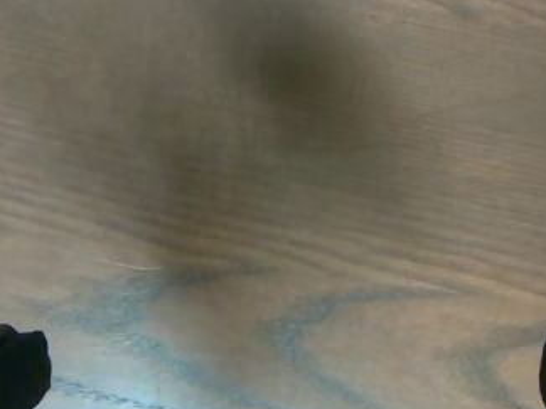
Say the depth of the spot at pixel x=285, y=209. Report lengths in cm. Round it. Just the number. 31
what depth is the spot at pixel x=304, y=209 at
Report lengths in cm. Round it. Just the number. 31
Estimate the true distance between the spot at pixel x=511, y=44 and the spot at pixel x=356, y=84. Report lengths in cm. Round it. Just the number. 11
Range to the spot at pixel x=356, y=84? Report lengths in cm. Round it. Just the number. 33
